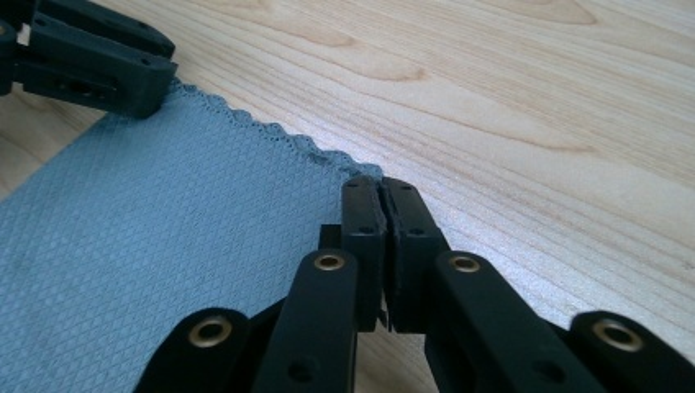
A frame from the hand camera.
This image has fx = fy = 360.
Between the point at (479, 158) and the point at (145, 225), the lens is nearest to the point at (145, 225).
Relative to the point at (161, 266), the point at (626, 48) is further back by 44 millimeters.
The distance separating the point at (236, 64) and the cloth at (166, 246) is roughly 85 millimeters.
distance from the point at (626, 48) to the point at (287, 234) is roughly 150 millimeters
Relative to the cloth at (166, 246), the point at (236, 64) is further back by 51 millimeters.
